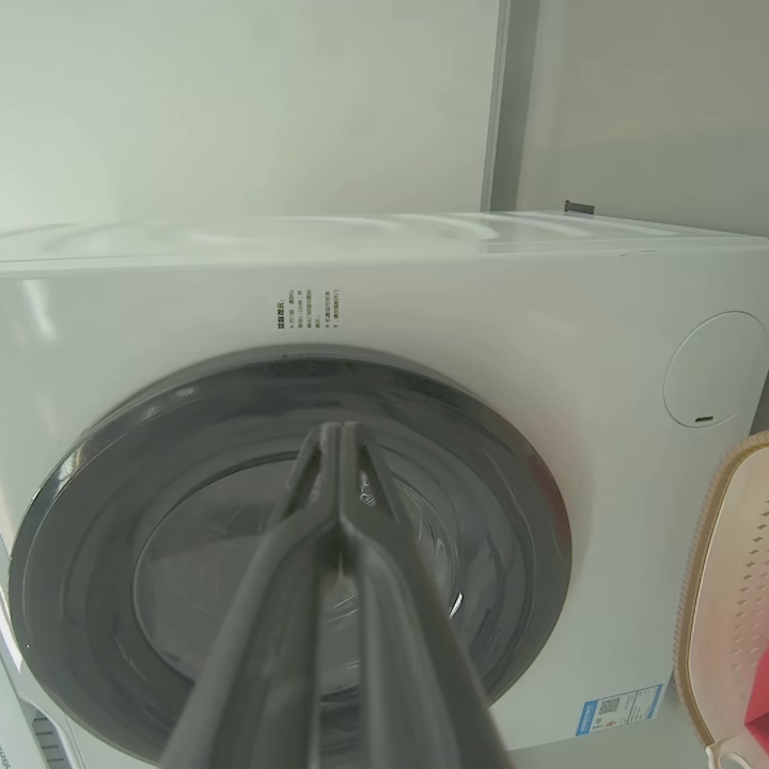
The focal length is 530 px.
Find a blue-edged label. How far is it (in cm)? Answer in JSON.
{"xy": [626, 708], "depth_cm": 64.1}
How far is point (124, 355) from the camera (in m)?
0.398
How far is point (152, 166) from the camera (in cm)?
87.3
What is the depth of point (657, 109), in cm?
62.5
